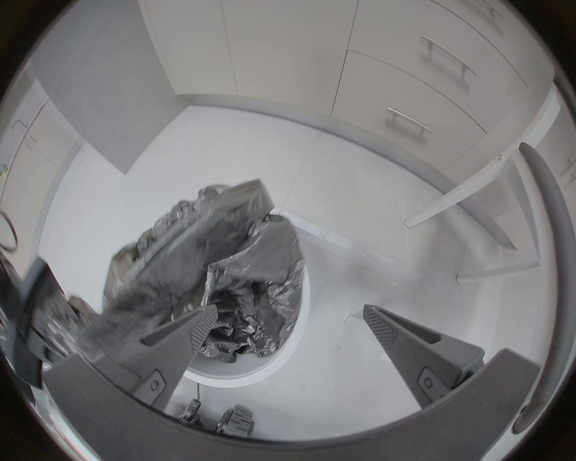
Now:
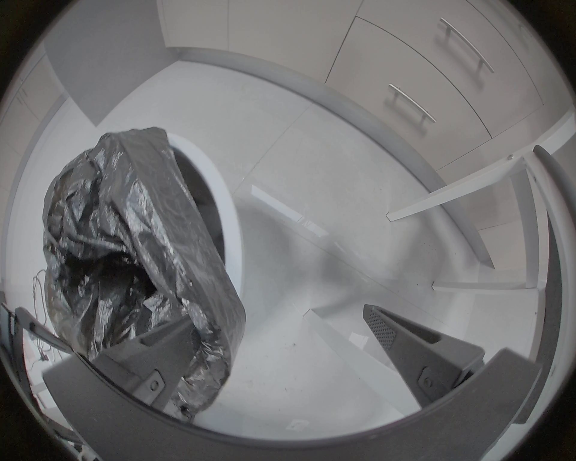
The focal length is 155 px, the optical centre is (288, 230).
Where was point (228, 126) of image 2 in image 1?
[255, 167]
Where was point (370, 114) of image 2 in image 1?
[374, 134]
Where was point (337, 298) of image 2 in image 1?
[371, 302]
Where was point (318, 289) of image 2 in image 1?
[354, 296]
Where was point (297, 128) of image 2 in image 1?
[314, 159]
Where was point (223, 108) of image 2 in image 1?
[246, 150]
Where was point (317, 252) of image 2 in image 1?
[349, 265]
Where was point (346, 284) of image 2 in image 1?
[377, 289]
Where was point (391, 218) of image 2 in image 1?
[408, 225]
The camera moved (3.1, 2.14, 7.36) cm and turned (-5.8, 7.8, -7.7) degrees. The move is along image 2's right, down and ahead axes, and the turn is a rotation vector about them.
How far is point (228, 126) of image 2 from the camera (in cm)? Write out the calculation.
In image 1: (255, 167)
Lens distortion: too large to triangulate
Estimated depth ~ 38.7 cm
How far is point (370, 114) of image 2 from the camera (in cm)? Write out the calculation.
In image 1: (374, 134)
Lens distortion: too large to triangulate
Estimated depth ~ 39.4 cm
